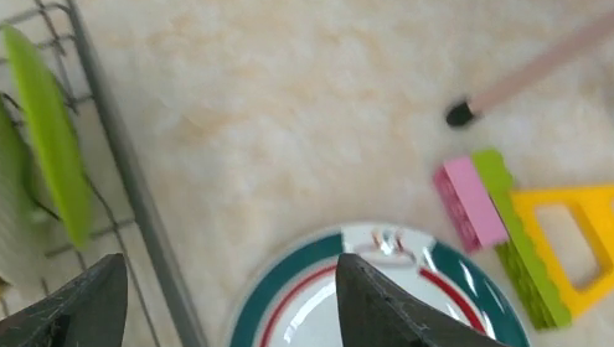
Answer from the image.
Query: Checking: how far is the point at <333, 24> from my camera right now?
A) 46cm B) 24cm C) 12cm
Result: A) 46cm
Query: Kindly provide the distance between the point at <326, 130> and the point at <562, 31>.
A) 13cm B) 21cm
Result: B) 21cm
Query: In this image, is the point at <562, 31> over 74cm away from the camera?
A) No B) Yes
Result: A) No
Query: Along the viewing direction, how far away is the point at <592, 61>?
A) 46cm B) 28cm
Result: A) 46cm
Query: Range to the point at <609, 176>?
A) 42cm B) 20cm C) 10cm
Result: A) 42cm
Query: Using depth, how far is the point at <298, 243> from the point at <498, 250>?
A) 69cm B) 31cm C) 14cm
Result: C) 14cm
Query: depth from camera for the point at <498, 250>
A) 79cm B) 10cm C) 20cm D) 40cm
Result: D) 40cm
